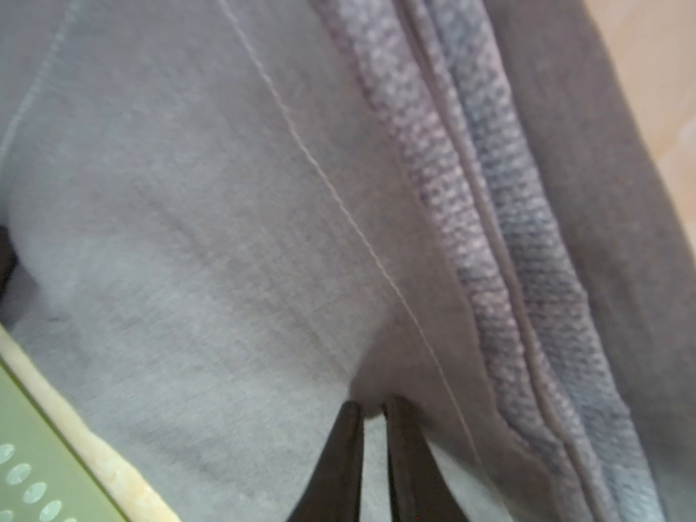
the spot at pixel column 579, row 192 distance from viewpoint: 61 millimetres.
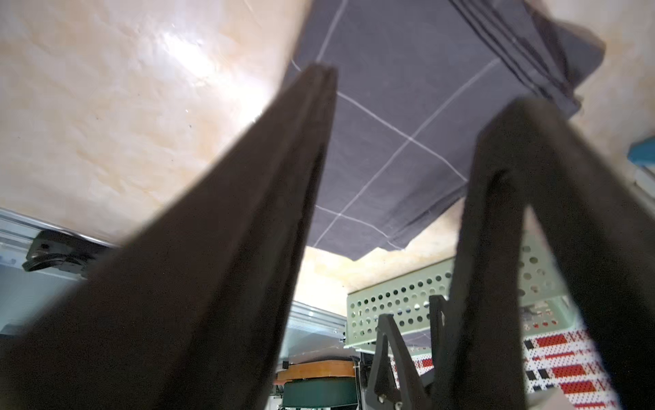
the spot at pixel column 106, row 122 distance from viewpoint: 158 millimetres.
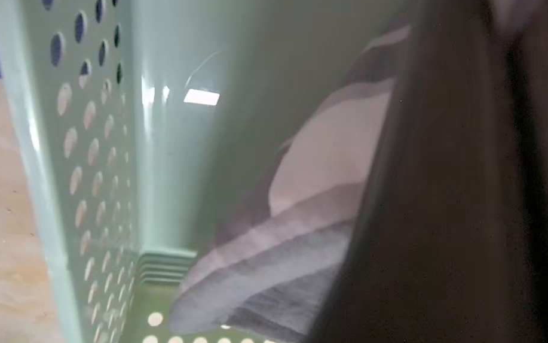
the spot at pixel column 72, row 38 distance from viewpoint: 129 millimetres.
